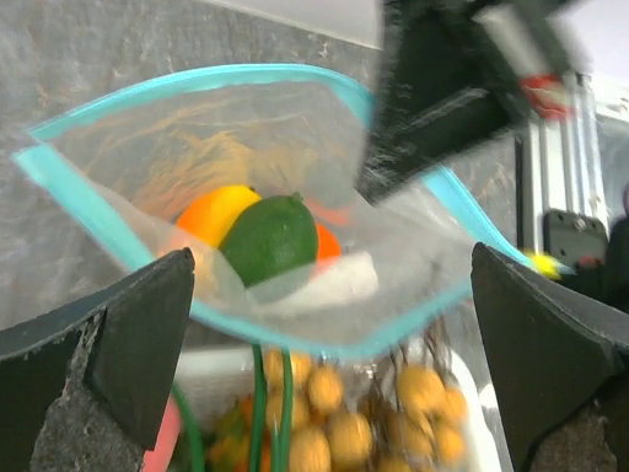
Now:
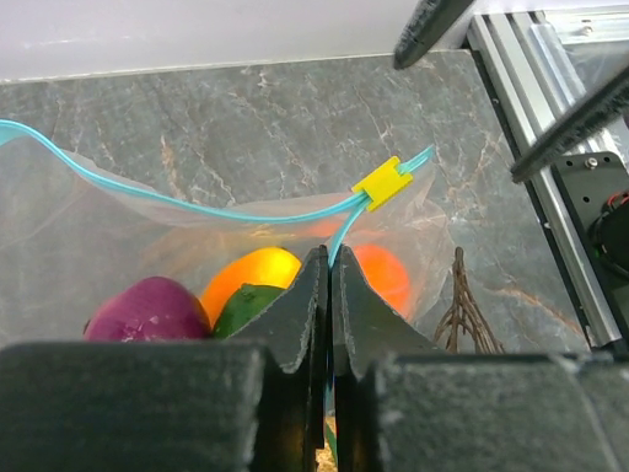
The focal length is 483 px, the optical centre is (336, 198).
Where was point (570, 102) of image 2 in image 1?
[582, 165]
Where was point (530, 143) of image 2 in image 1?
[534, 188]
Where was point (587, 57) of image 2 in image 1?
[612, 131]
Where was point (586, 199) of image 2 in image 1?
[563, 253]
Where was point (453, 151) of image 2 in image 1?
[467, 171]
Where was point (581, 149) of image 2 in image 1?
[576, 209]
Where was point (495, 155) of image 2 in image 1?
[501, 188]
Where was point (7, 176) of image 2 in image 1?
[79, 55]
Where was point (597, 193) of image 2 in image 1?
[574, 251]
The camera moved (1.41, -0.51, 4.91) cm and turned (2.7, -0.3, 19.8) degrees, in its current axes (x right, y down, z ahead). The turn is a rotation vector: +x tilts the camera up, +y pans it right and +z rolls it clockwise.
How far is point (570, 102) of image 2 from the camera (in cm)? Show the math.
In image 1: (582, 165)
Lens distortion: small
With the camera's turn undone = (582, 165) rotated by (-2.7, 0.3, -19.8) degrees = (562, 106)
Parallax in x = 562 - 570 = -8 px, too small to triangulate
Depth by eye ≈ 51.0 cm
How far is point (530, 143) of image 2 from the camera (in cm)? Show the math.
In image 1: (534, 188)
Lens distortion: small
With the camera's turn undone = (534, 188) rotated by (-2.7, 0.3, -19.8) degrees = (525, 143)
Parallax in x = 525 - 530 = -5 px, too small to triangulate
Depth by eye ≈ 48.3 cm
